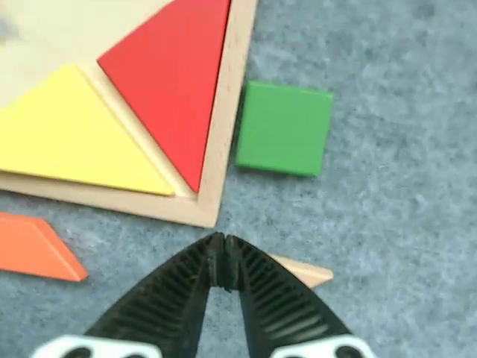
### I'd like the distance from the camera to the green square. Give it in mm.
136

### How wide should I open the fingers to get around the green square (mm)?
35

